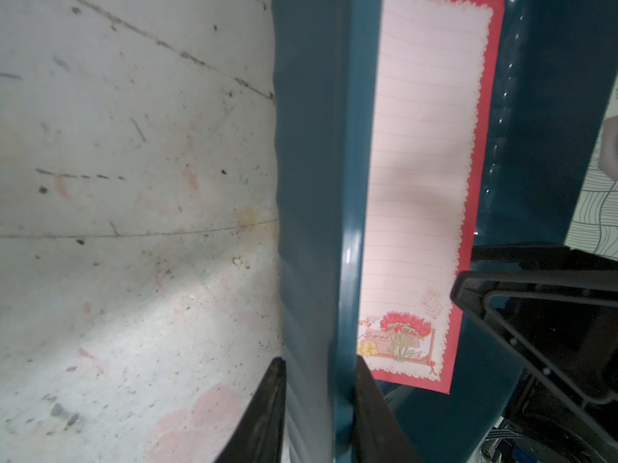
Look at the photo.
- how far ahead of the gripper tips is the stationery paper near (439, 37) along its axis
A: 161 mm
B: 257 mm
C: 101 mm
D: 63 mm
- C
- Would you say the stationery paper near (439, 37) is left or right of the gripper?
A: right
B: left
- A
